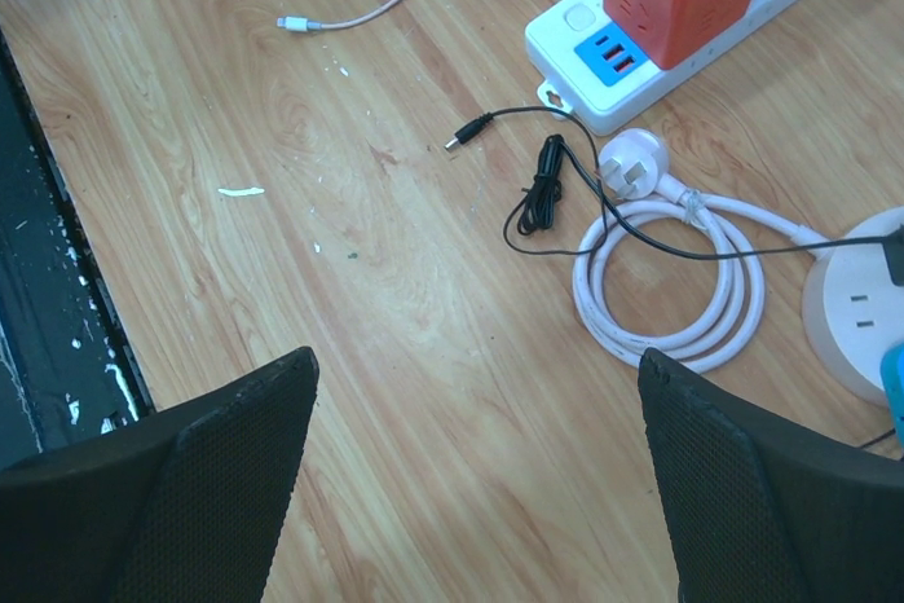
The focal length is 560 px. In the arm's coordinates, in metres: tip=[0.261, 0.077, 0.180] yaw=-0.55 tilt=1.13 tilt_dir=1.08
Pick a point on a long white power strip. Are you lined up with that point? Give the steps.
Long white power strip: pixel (607, 101)
Where the gripper would land if lowered straight down: (521, 400)
Gap right in the picture: about 0.051 m
Gap up in the picture: about 0.162 m
Picture right, in the arm's axes = (cos(yaw), sin(yaw)) = (cos(-0.55), sin(-0.55)) = (0.853, -0.523)
Picture up, in the arm's axes = (-sin(yaw), cos(yaw)) = (0.523, 0.853)
Move = gap right * picture right + gap up * picture up = 0.051 * (0.853, -0.523) + 0.162 * (0.523, 0.853) = (0.128, 0.112) m
New position = tip + move = (0.261, 0.077) + (0.128, 0.112) = (0.389, 0.189) m
Distance to move = sqrt(0.128^2 + 0.112^2) = 0.170 m
Lined up (within 0.02 m)? 0.170 >= 0.02, so no
